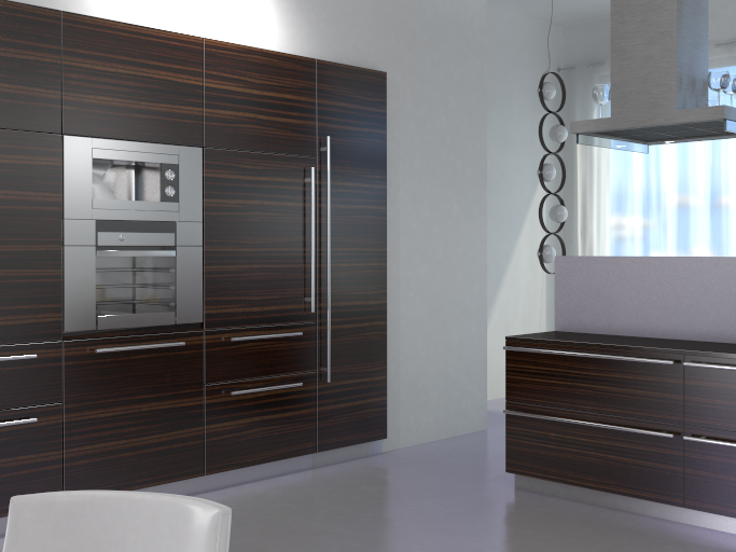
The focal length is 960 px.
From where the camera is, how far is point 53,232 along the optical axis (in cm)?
473

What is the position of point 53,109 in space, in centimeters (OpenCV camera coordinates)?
(-151, -80, 471)

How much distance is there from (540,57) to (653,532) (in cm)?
551

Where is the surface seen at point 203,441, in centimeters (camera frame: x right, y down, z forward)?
(-90, 90, 533)

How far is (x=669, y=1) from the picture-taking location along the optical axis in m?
5.10

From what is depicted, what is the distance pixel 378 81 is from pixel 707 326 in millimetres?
2619

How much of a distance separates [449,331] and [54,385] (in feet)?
9.60

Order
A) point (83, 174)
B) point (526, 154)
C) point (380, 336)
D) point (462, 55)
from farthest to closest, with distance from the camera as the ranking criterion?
point (526, 154) → point (462, 55) → point (380, 336) → point (83, 174)

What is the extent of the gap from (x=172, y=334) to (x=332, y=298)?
44.5 inches

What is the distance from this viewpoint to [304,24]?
583 centimetres

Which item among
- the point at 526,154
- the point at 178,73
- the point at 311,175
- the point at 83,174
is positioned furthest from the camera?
the point at 526,154

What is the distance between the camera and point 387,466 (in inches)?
234

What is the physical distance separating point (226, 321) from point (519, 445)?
69.7 inches

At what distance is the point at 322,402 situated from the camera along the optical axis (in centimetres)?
591

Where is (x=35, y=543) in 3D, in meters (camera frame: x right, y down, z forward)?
(-0.72, 0.58, 2.15)

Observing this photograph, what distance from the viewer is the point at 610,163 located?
8.66 metres

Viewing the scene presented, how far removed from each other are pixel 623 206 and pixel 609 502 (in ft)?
14.0

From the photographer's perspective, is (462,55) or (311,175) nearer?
(311,175)

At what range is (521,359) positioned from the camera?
524 centimetres

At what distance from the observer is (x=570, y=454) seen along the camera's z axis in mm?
5011

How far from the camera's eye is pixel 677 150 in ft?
26.8

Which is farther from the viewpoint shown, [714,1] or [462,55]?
[714,1]

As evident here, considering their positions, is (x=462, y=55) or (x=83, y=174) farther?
(x=462, y=55)
